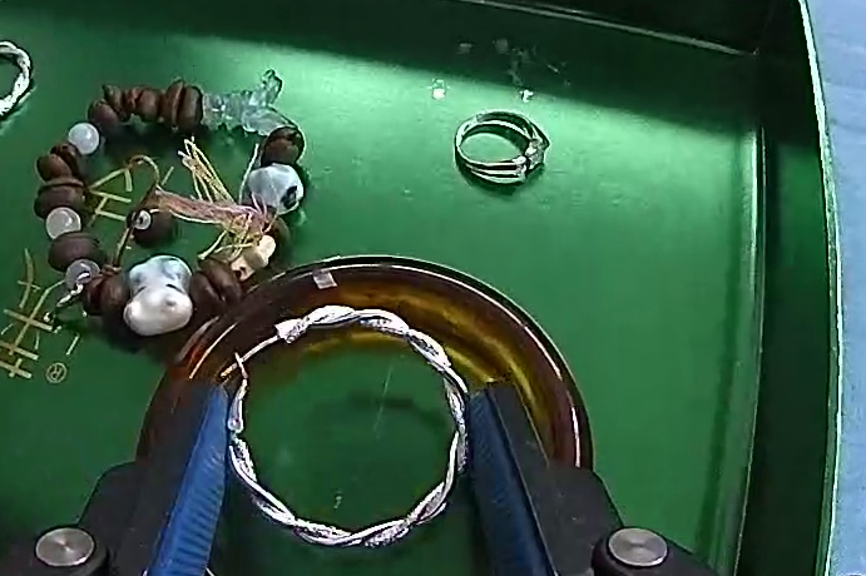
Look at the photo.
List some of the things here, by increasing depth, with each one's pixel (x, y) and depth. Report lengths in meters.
- brown beaded bracelet: [156, 296], 0.143 m
- silver ring: [534, 142], 0.174 m

